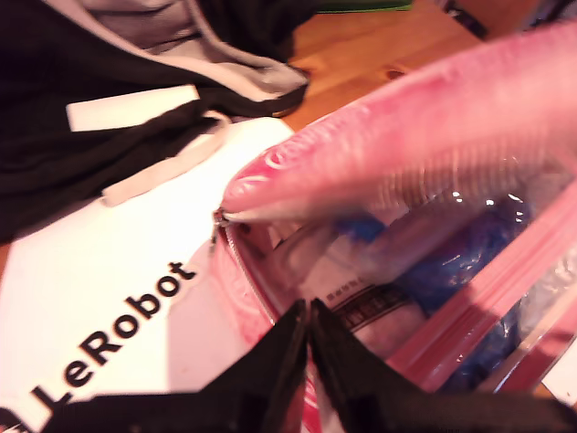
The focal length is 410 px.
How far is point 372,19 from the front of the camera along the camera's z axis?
49.7 cm

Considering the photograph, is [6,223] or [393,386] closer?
[393,386]

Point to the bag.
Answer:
(261, 290)

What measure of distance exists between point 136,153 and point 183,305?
0.12 m

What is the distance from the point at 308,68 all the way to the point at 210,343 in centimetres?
29.4

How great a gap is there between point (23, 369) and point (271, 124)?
0.838ft

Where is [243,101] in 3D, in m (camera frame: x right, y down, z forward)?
(-0.039, -0.099, 0.359)

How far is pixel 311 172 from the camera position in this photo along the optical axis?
15.3 centimetres

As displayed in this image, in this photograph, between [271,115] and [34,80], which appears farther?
[271,115]

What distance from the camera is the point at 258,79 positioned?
372 mm

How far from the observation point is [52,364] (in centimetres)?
24.0

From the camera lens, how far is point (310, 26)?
1.530ft

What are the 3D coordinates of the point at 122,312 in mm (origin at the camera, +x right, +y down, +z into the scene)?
(-105, 61, 262)

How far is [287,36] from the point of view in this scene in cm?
38.6

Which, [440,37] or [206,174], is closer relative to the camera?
[206,174]

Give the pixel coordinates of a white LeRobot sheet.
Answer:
[115, 282]

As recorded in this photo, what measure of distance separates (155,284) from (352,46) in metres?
0.34

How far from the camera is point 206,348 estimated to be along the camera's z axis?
0.855 feet

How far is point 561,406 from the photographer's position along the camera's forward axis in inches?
2.11
